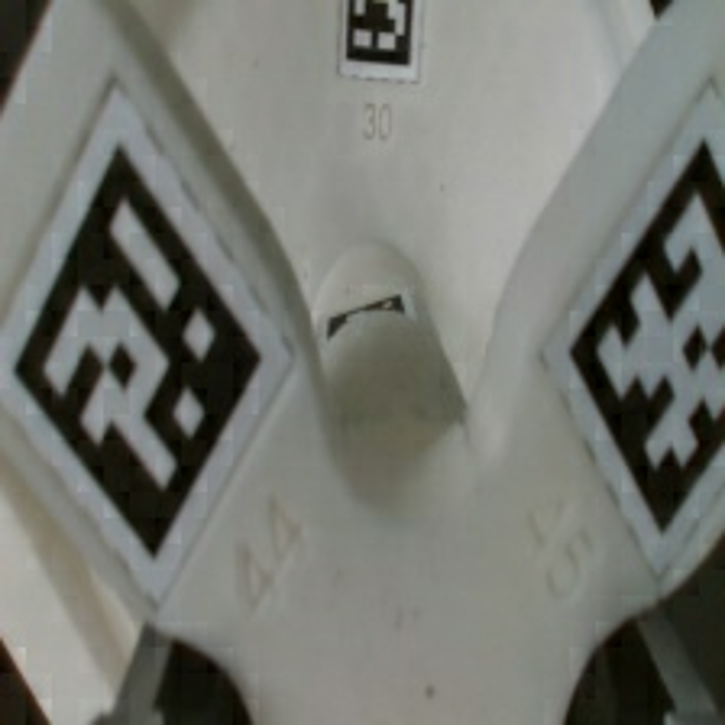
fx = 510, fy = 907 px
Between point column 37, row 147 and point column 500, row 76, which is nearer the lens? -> point column 37, row 147
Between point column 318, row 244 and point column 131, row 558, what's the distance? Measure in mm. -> around 108 millimeters
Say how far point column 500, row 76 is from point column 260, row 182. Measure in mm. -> around 78 millimeters
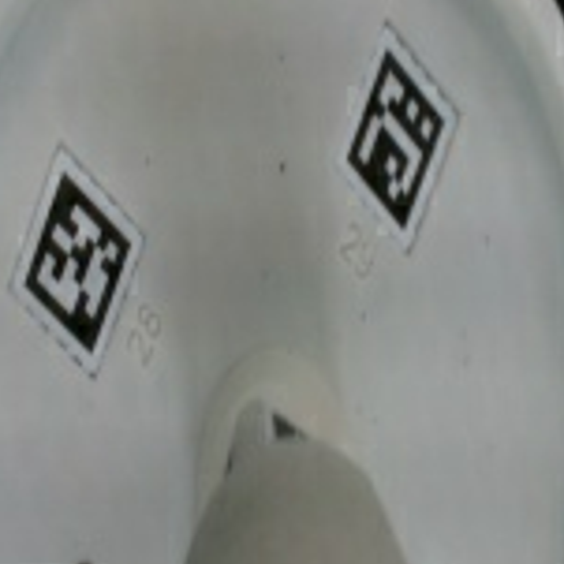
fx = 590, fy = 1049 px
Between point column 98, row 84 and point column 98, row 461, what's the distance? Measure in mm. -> around 58 millimeters
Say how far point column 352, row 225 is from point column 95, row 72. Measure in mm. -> around 73 millimeters
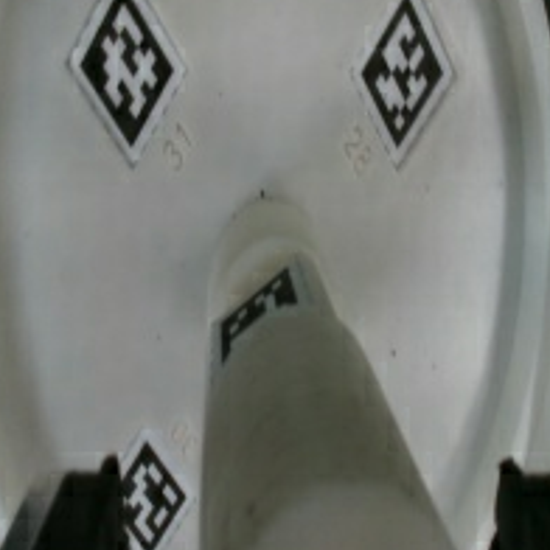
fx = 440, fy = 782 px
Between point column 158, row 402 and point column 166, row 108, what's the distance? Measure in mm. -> around 59 millimeters
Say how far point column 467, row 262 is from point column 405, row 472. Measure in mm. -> around 108 millimeters
